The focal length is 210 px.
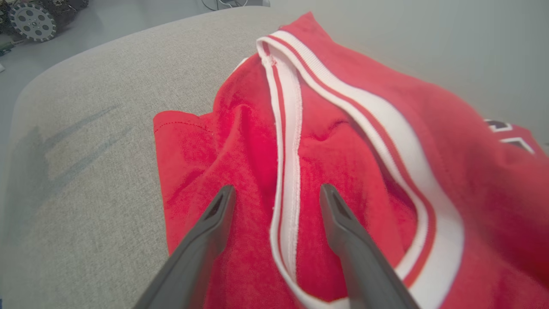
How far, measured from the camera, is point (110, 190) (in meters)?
0.163

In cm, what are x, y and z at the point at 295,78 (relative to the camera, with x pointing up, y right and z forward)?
(5.8, 1.3, 13.2)

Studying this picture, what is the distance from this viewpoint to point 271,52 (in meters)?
0.134

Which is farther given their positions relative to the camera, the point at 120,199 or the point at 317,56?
the point at 120,199

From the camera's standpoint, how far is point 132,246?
14.7 centimetres

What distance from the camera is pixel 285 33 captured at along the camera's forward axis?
0.446 ft

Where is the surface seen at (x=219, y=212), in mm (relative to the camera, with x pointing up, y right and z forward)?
(-16, -21, 84)

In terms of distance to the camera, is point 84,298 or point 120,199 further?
point 120,199

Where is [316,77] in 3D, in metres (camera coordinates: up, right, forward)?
(0.057, 0.026, 0.128)

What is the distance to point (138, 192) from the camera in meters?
0.164

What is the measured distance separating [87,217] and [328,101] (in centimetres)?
18.9

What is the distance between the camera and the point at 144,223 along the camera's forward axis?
0.154 metres

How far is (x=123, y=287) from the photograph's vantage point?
0.135 metres

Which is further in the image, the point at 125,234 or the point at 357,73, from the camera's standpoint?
the point at 125,234

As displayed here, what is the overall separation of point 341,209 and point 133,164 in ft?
0.548

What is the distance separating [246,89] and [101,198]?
0.139 metres

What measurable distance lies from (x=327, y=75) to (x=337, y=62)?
15 mm

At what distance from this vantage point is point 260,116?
136 millimetres

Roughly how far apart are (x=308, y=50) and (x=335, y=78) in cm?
2.6

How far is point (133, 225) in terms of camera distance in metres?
0.154

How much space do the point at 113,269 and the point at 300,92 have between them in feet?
0.555
